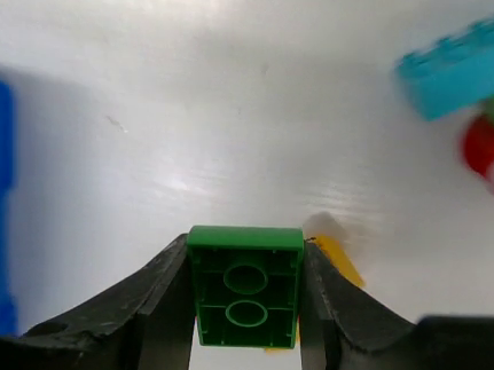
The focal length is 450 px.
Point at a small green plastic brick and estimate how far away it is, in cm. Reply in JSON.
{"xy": [247, 268], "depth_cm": 14.0}
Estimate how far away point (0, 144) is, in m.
0.209
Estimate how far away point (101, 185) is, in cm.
23.5
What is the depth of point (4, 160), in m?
0.216
